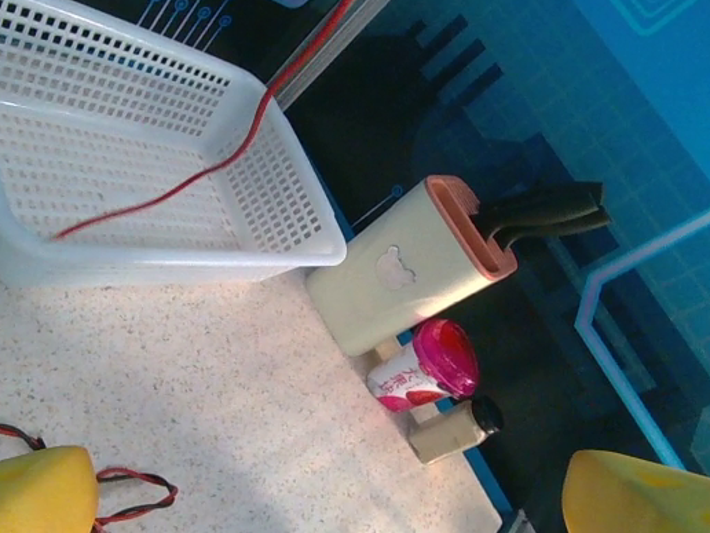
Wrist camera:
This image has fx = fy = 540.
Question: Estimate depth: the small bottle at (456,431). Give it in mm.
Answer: Around 609 mm

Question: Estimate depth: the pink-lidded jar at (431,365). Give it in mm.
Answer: Around 579 mm

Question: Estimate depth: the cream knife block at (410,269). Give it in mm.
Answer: Around 578 mm

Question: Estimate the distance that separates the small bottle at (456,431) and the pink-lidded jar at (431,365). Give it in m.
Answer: Around 0.092 m

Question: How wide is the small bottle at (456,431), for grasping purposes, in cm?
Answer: Around 4.9 cm

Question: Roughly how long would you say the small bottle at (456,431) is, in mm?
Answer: Around 112 mm

